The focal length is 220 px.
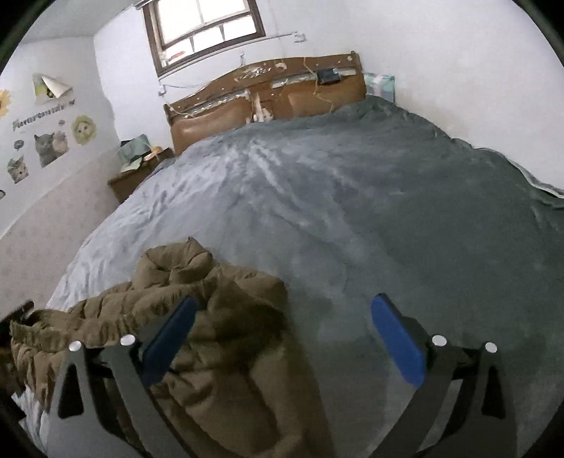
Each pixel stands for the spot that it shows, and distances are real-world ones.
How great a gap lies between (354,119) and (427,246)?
1.060m

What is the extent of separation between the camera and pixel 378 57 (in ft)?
3.358

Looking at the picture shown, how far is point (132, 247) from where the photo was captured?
1.857ft

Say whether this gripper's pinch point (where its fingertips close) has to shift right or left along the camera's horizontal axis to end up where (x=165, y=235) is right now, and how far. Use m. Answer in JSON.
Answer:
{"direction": "left", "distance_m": 0.350}

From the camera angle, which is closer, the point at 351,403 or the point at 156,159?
the point at 351,403

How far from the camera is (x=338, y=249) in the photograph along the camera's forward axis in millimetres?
387

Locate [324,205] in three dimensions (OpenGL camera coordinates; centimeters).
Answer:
(9.9, 6.3, -50.8)

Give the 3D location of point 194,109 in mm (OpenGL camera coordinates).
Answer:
(-753, 1044, -1514)

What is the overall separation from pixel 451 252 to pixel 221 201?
0.626 meters

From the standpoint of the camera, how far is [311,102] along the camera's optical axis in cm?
140.1

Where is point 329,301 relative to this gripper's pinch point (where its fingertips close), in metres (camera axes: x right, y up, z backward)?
(0.068, -0.067, -0.178)

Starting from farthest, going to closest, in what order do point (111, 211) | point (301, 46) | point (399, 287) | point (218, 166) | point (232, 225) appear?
point (111, 211) → point (301, 46) → point (218, 166) → point (232, 225) → point (399, 287)

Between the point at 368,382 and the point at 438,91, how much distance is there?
1.147m

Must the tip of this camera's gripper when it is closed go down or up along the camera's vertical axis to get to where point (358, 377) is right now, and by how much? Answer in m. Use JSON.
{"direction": "down", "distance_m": 0.136}

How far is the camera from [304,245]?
0.420 m

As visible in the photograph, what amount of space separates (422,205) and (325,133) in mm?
743

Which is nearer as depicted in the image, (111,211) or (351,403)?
(351,403)

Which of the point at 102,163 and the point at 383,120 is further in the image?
the point at 102,163

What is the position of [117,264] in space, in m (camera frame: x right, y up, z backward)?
(-0.494, -0.097, -0.504)

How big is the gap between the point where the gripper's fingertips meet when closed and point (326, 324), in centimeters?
18.5

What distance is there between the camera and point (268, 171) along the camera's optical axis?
0.761 m

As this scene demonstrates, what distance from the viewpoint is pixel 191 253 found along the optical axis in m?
0.392

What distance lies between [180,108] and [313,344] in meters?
1.971

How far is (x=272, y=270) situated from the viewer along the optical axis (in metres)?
0.388

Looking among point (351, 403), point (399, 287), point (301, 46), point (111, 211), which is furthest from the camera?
point (111, 211)

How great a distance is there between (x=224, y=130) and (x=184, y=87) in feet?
2.046

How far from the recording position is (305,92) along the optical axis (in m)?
1.395
